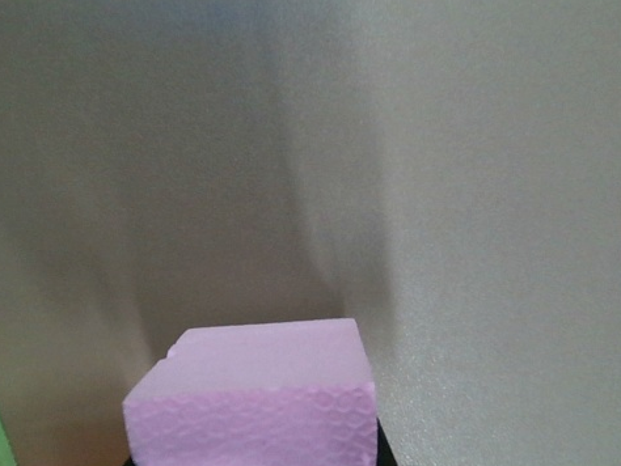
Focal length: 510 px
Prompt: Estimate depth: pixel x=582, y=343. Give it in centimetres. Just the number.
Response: 19.1

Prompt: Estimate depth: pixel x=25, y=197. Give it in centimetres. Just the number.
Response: 18.6

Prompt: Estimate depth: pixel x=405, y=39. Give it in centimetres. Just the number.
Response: 18.3

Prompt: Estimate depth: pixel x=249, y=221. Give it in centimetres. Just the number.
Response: 18.7

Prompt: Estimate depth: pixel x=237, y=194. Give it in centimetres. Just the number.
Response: 18.6

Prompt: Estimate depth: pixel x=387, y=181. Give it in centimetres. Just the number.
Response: 18.6

